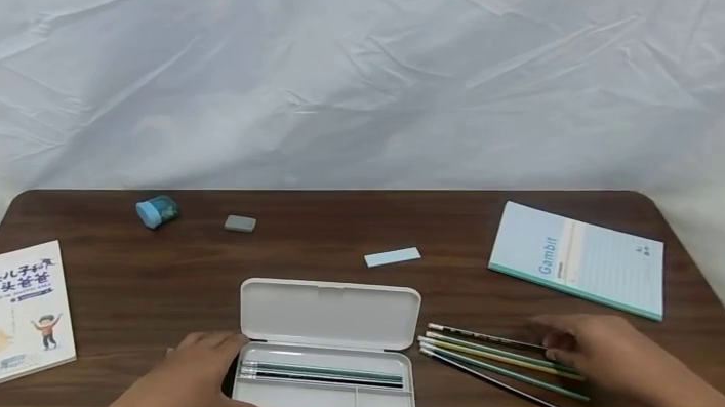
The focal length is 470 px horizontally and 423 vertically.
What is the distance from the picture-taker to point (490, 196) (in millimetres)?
787

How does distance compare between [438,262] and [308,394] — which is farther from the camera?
[438,262]

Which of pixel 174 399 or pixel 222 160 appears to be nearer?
pixel 174 399

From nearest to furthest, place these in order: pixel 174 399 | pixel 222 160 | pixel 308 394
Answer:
pixel 174 399, pixel 308 394, pixel 222 160

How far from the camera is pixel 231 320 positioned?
22.45 inches

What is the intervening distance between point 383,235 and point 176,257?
0.994ft

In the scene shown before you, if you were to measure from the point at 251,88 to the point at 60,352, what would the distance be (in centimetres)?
43.2

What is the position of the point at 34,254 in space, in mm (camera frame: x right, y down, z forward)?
(-460, 77, 594)

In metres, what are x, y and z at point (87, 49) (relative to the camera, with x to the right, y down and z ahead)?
(-0.294, -0.187, 0.481)

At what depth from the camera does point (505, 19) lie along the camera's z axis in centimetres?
53.4

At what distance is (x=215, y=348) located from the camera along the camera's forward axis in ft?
1.531

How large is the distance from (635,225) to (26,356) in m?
0.853

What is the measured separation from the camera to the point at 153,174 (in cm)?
70.0

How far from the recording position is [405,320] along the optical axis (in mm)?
551

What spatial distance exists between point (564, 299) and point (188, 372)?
0.489m

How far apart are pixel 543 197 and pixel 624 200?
12.2 cm

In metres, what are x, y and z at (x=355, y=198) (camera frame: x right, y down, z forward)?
(-0.013, -0.009, 0.757)

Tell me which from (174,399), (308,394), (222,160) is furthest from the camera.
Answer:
(222,160)

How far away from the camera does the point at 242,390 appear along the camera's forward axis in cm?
51.1

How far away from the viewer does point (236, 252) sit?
0.658 metres

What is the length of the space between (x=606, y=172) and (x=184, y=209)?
0.618m

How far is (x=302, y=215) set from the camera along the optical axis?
0.727 meters
